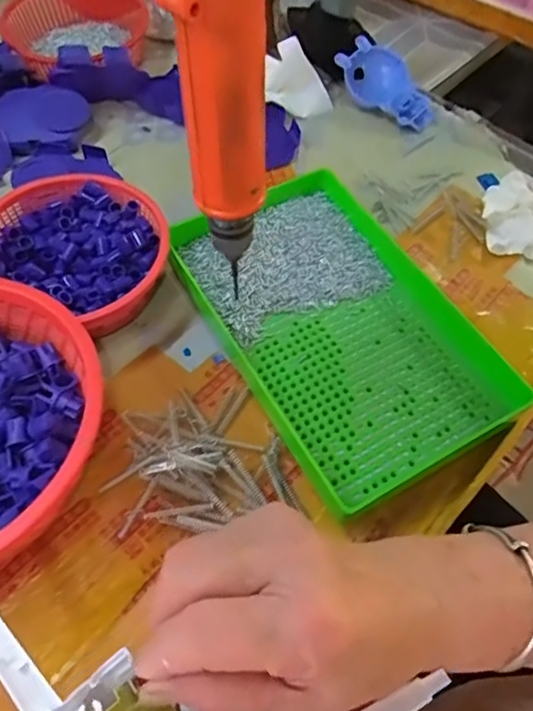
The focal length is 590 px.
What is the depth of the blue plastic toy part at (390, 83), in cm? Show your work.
Edge pixels: (357, 36), (419, 131)
True size ≈ 10.7 cm
Size in the image = √((419 - 357)² + (131 - 36)²) = 113 px
Distance from the camera = focal length · true size / size in the image = 590 · 10.7 / 113 = 55.9 cm
